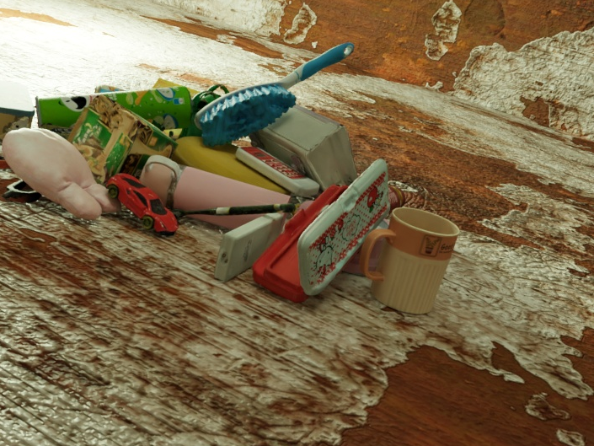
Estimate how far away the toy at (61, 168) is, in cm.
96.3
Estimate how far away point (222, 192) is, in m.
0.987
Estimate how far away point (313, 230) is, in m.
0.861
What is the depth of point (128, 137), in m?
1.022
